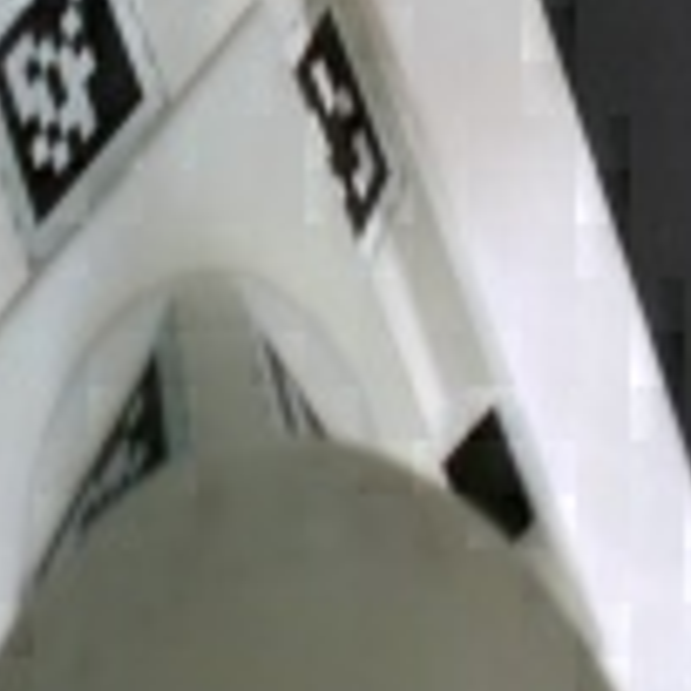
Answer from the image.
> How far do you reckon pixel <233, 10> is from pixel <450, 165>? Report lengths in inches.
In the real scene, pixel <233, 10> and pixel <450, 165> are separated by 1.4 inches, point to point.
> I'm trying to tell which is farther from the camera, pixel <484, 233> or pixel <619, 118>.
Looking at pixel <484, 233> and pixel <619, 118>, the one further back is pixel <619, 118>.
> Tell me how far into the scene pixel <375, 186> sits, measured from the camera. Report lengths in inches.
The range from the camera to pixel <375, 186> is 7.2 inches.
